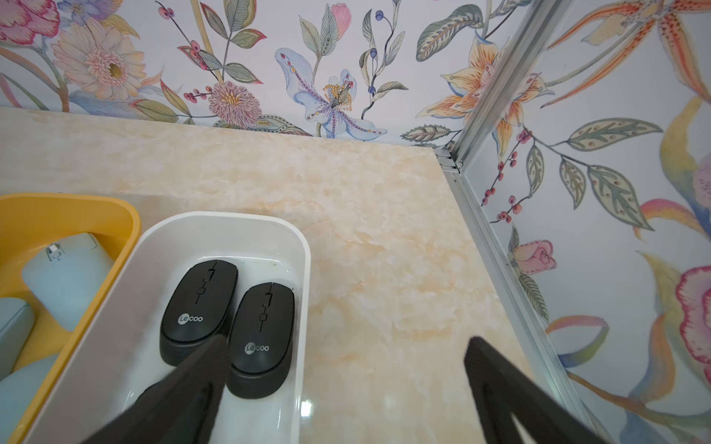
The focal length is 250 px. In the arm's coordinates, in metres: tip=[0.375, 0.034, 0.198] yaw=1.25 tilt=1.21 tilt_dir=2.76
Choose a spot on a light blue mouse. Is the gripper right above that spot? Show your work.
Light blue mouse: at (67, 270)
Spot straight below the gripper: (320, 416)
Gap right in the picture ≈ -0.242 m
Gap up in the picture ≈ 0.090 m
Picture right, in the arm's axes = (cos(yaw), sin(yaw)) = (cos(1.25), sin(1.25)) = (0.315, 0.949)
Picture up, in the arm's axes = (-sin(yaw), cos(yaw)) = (-0.949, 0.315)
Move = gap right × picture right + gap up × picture up = -0.242 × (0.315, 0.949) + 0.090 × (-0.949, 0.315) = (-0.162, -0.201) m
Goal = tip + move = (0.375, 0.034) + (-0.162, -0.201) = (0.213, -0.167) m
Length of the move = √((-0.162)² + (-0.201)²) = 0.258 m
Lined up (within 0.02 m)? 0.258 ≥ 0.02, so no
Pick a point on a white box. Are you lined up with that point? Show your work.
White box: at (117, 364)
Spot straight below the gripper: (320, 416)
Gap right in the picture ≈ -0.175 m
Gap up in the picture ≈ 0.027 m
Picture right, in the arm's axes = (cos(yaw), sin(yaw)) = (cos(1.25), sin(1.25)) = (0.315, 0.949)
Picture up, in the arm's axes = (-sin(yaw), cos(yaw)) = (-0.949, 0.315)
Move = gap right × picture right + gap up × picture up = -0.175 × (0.315, 0.949) + 0.027 × (-0.949, 0.315) = (-0.081, -0.158) m
Goal = tip + move = (0.375, 0.034) + (-0.081, -0.158) = (0.294, -0.124) m
Length of the move = √((-0.081)² + (-0.158)²) = 0.178 m
Lined up (within 0.02 m)? 0.178 ≥ 0.02, so no
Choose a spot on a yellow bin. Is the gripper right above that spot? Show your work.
Yellow bin: at (60, 211)
Spot straight below the gripper: (320, 416)
Gap right in the picture ≈ -0.280 m
Gap up in the picture ≈ 0.144 m
Picture right, in the arm's axes = (cos(yaw), sin(yaw)) = (cos(1.25), sin(1.25)) = (0.315, 0.949)
Picture up, in the arm's axes = (-sin(yaw), cos(yaw)) = (-0.949, 0.315)
Move = gap right × picture right + gap up × picture up = -0.280 × (0.315, 0.949) + 0.144 × (-0.949, 0.315) = (-0.225, -0.220) m
Goal = tip + move = (0.375, 0.034) + (-0.225, -0.220) = (0.150, -0.186) m
Length of the move = √((-0.225)² + (-0.220)²) = 0.315 m
Lined up (within 0.02 m)? 0.315 ≥ 0.02, so no
